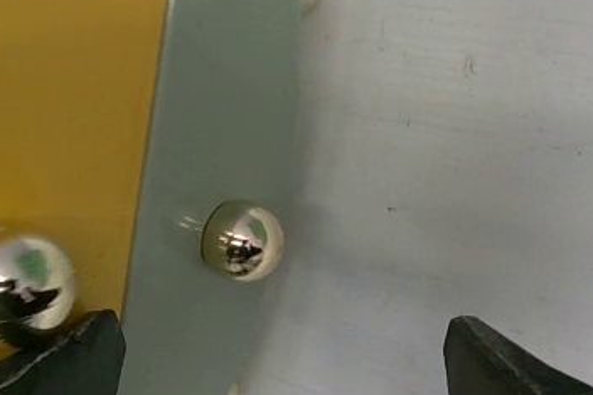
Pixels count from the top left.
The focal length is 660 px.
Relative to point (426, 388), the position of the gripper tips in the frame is higher.
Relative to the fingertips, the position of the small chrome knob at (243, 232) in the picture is higher.
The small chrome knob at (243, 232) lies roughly 4.0 centimeters from the fingertips.
